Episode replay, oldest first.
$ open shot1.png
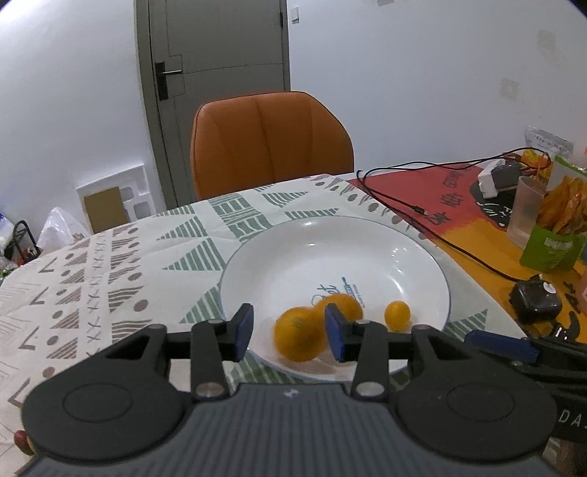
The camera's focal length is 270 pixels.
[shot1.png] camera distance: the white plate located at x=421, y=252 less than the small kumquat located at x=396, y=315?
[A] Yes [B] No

B

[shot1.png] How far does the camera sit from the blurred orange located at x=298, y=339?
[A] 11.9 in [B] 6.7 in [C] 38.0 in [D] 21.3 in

B

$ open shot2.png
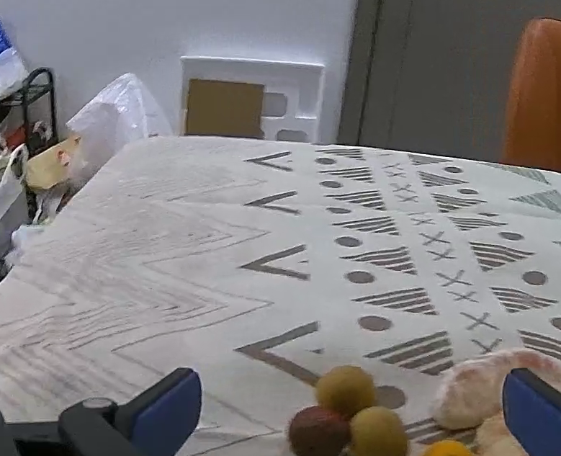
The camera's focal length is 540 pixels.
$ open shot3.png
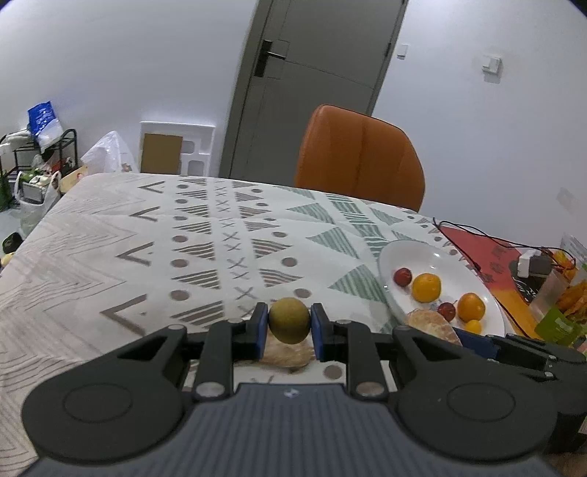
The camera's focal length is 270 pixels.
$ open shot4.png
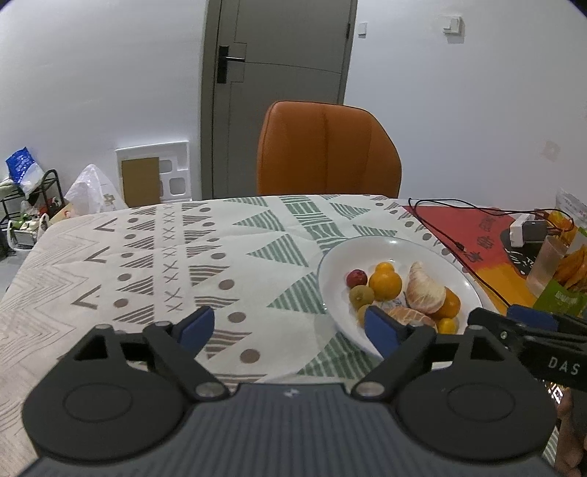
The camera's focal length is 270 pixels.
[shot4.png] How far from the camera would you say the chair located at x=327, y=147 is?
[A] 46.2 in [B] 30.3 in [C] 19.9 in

B

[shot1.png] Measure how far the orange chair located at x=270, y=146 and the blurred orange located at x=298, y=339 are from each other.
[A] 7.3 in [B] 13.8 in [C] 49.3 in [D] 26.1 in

D

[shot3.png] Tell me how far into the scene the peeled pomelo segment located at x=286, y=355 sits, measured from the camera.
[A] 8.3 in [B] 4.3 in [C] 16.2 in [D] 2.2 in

A

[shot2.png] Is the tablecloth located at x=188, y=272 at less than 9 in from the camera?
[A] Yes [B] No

B

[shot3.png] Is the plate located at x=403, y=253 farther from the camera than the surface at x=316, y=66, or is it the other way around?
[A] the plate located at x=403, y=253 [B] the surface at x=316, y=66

B

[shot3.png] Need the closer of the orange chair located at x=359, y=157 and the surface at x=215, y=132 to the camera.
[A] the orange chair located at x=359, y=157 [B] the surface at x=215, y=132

A

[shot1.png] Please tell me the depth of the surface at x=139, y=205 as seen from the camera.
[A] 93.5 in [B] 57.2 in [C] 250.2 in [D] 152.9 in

B

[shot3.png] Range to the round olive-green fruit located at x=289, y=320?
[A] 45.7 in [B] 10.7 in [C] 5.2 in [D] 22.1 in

C

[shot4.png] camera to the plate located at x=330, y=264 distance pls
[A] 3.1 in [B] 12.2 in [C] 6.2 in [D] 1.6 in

B

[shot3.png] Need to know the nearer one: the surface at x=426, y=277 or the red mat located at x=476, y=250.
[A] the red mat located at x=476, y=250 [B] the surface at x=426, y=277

B

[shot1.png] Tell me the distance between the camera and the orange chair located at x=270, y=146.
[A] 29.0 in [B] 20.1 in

A

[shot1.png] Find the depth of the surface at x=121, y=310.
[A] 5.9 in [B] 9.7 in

B

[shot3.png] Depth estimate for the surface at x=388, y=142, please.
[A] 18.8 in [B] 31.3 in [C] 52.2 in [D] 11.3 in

B

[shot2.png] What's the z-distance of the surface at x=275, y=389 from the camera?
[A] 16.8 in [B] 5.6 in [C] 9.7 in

C

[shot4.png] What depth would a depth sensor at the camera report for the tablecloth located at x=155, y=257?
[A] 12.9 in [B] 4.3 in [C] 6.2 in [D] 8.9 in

A

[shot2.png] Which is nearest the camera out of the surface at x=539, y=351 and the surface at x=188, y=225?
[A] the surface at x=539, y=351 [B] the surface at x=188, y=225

A

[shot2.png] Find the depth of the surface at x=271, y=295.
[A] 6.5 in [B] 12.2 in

B

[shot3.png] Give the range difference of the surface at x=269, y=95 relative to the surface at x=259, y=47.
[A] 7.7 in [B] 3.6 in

A

